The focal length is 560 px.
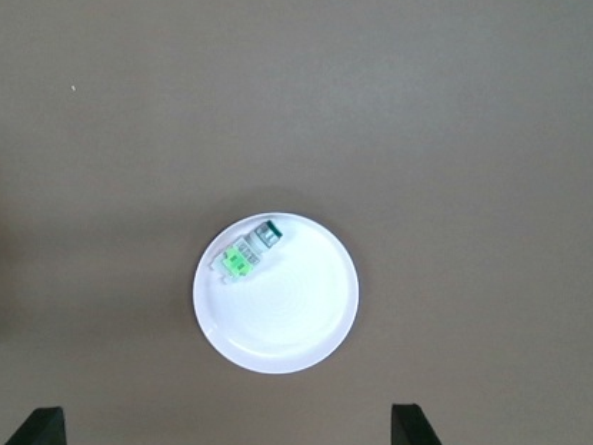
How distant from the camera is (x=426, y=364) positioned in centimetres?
65.7

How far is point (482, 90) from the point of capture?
615 mm

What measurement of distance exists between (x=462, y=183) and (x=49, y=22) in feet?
1.603

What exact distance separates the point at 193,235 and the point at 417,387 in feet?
1.040

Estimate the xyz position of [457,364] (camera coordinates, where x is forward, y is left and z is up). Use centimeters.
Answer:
(65.8, -18.8, -16.5)

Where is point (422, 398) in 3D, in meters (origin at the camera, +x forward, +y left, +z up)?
(0.663, -0.148, -0.207)

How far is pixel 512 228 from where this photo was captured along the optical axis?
638 mm

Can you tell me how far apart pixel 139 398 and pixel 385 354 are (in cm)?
29.4

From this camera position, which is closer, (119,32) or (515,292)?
(119,32)

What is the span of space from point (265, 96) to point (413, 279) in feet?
0.874

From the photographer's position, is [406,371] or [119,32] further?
[406,371]

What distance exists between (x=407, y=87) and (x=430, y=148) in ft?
0.232

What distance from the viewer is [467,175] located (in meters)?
0.628

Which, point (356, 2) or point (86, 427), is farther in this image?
point (86, 427)

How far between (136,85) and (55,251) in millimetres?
210

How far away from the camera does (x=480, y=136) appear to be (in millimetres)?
622

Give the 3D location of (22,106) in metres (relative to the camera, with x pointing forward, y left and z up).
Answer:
(0.594, 0.305, 0.129)

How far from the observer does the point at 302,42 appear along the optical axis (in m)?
0.599

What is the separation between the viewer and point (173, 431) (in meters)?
0.655

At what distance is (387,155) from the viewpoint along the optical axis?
0.620m

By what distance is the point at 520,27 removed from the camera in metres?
0.607
